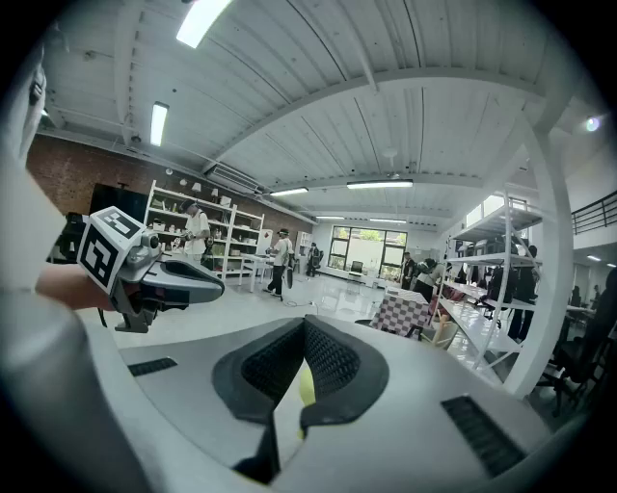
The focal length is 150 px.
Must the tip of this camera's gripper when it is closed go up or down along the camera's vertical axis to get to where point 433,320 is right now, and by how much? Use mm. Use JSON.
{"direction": "down", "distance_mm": 1463}

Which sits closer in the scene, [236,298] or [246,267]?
[236,298]

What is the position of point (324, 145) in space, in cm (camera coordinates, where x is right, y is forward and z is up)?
(28.1, 211.2, 159.9)

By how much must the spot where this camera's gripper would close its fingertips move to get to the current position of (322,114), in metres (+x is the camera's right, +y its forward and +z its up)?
(0.201, 1.378, 1.699)

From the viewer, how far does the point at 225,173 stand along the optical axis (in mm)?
3016

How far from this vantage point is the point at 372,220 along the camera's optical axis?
15.577ft

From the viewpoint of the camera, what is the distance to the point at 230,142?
2.075m

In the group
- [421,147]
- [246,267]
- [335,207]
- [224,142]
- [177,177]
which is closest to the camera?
[421,147]

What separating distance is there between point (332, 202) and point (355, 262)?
2235mm

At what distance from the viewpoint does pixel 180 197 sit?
263.0cm

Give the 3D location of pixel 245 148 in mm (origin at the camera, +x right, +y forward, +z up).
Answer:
(-1177, 2369, 1810)

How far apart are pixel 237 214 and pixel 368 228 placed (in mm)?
4244

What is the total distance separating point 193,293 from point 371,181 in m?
2.772

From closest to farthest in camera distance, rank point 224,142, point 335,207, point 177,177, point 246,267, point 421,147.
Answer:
point 421,147 < point 224,142 < point 177,177 < point 246,267 < point 335,207

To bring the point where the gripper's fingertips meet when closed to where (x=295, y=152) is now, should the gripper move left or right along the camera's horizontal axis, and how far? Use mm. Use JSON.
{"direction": "left", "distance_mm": 207}

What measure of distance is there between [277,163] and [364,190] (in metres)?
2.185

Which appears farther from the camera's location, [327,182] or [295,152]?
[327,182]

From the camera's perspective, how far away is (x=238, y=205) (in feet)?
13.532

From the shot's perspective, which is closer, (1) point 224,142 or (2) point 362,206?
(1) point 224,142

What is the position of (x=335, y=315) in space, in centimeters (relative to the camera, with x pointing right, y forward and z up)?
(53.8, 263.3, -139.4)

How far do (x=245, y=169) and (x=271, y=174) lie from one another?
0.665 meters

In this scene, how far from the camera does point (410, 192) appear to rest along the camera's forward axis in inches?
113.10

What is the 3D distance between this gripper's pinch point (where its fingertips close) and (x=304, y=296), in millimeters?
3590

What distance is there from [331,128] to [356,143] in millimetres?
469

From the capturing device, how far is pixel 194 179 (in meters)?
3.058

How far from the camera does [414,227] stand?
14.904 feet

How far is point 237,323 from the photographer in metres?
1.798
